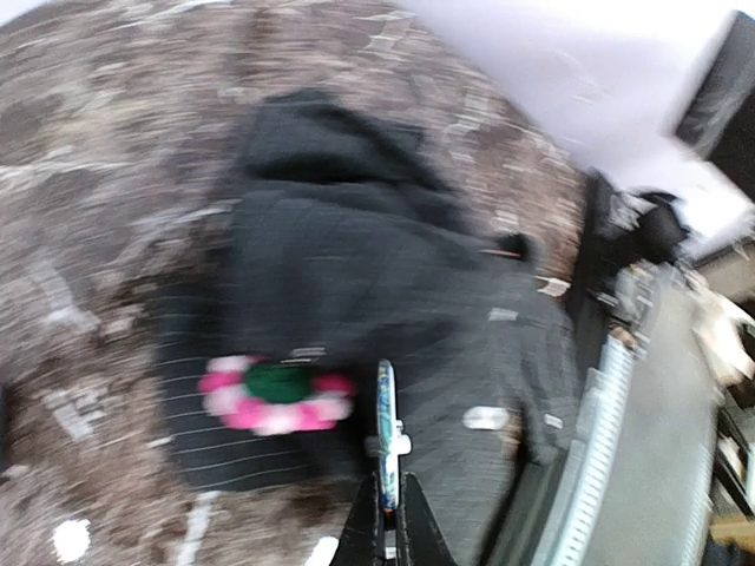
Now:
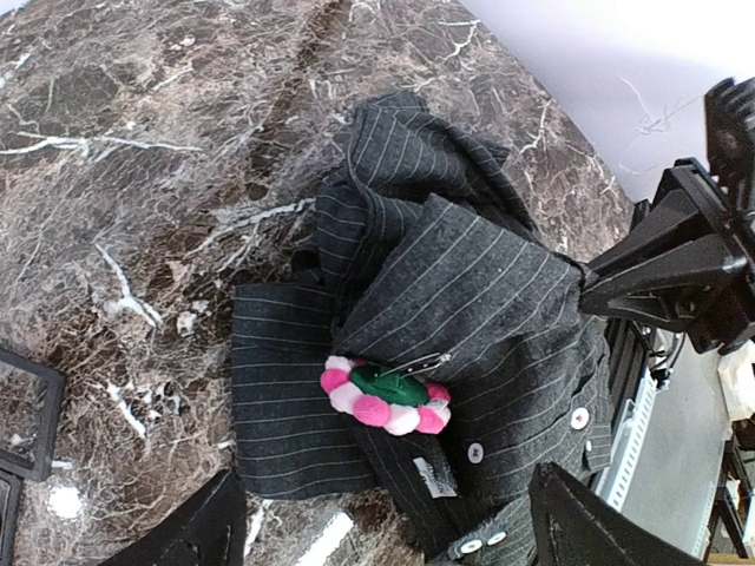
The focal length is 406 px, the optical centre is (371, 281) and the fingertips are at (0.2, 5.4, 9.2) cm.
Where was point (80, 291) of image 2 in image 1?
[26, 305]
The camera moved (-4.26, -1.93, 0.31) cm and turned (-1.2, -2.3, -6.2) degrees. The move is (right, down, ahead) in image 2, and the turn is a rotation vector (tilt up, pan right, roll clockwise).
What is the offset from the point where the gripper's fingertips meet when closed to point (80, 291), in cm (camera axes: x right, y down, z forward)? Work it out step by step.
Same point in image 1: (26, 305)
Lens distortion: too large to triangulate
Estimated depth ~ 21.5 cm
Right of the camera ~ -18.7 cm
Down from the camera ~ 0.7 cm
Offset = (right, down, depth) - fingertips = (-18.7, 0.7, 21.5) - (0.2, 5.4, 9.2) = (-18.9, -4.7, 12.3) cm
If I closed now, would that point be between the fingertips? no
